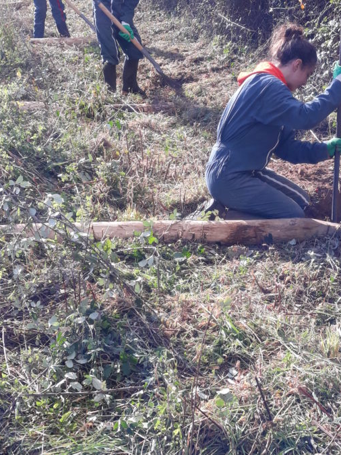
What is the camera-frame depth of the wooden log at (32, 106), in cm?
534.4
